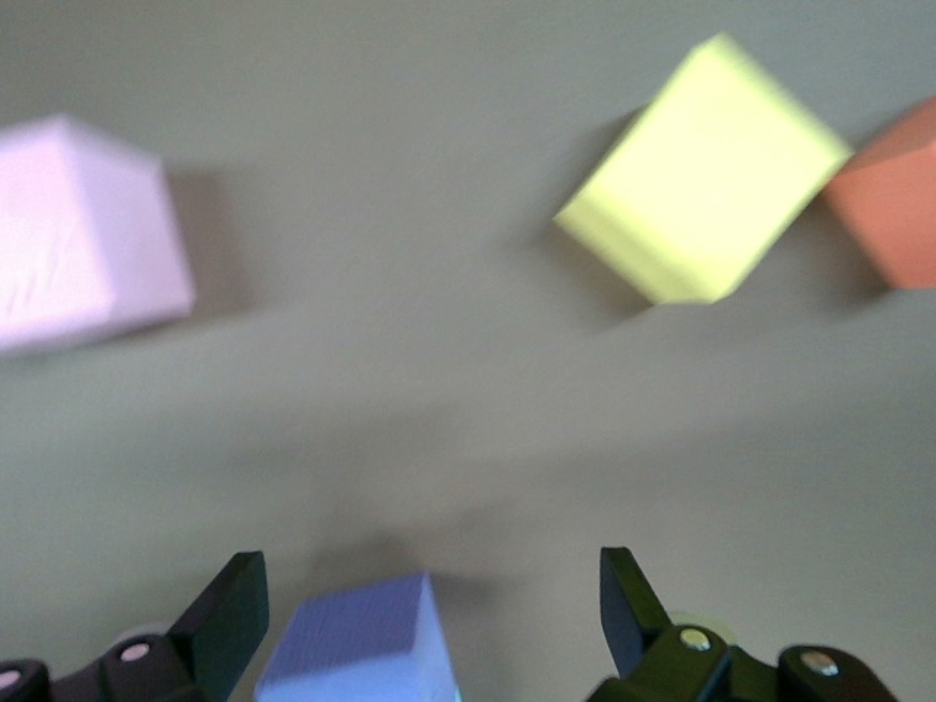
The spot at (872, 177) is 3 centimeters above the table.
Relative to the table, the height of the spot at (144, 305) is 4 centimeters.
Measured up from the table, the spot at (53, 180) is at 6 centimeters.
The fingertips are 9 centimeters off the table.
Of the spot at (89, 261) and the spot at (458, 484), the spot at (458, 484) is lower.
